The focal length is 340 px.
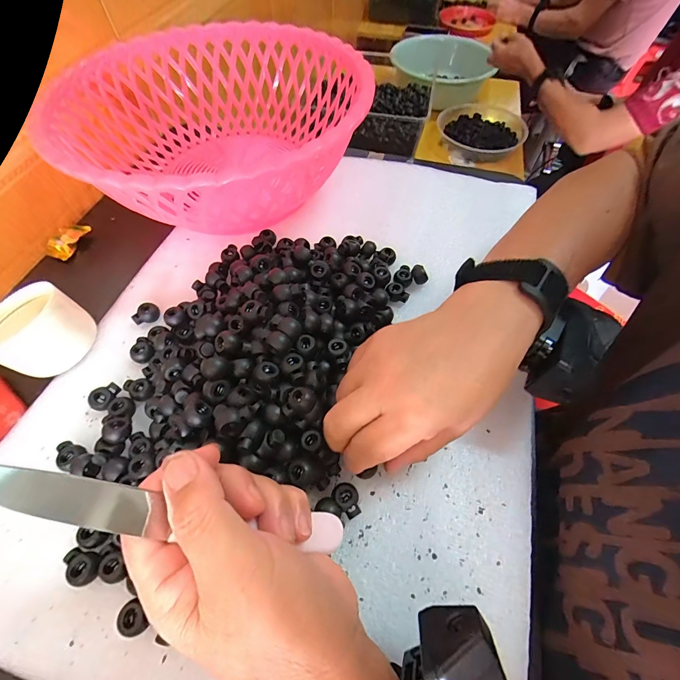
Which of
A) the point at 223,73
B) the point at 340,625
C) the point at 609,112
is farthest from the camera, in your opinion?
the point at 609,112

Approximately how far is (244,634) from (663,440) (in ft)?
0.779

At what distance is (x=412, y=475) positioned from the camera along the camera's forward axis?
0.783ft

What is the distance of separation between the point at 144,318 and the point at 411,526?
27.4cm

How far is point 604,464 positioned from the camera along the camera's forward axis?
8.25 inches

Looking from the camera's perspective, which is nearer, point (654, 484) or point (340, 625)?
point (340, 625)

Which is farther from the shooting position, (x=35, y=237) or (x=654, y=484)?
(x=35, y=237)

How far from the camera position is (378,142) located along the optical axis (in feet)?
2.557

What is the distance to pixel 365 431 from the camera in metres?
0.198

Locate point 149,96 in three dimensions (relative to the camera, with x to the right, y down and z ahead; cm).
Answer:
(-22.5, -28.7, 40.7)

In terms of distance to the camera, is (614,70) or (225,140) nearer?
(225,140)

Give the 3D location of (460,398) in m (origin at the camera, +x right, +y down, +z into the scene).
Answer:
(0.066, 0.032, 0.185)

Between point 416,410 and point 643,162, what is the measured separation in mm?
257

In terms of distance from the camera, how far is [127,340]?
29.8cm

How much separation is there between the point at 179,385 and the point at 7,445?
136 mm

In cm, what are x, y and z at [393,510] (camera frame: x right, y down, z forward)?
(3.6, 11.6, 22.8)

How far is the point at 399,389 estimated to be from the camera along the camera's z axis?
0.186 meters

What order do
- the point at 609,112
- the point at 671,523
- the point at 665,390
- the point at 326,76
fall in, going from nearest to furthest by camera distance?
1. the point at 671,523
2. the point at 665,390
3. the point at 326,76
4. the point at 609,112

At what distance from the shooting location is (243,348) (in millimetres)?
238

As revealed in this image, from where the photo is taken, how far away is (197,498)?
13.6cm

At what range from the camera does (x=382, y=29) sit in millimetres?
1481

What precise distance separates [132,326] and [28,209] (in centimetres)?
17.3

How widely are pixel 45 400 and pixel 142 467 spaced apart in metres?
0.117
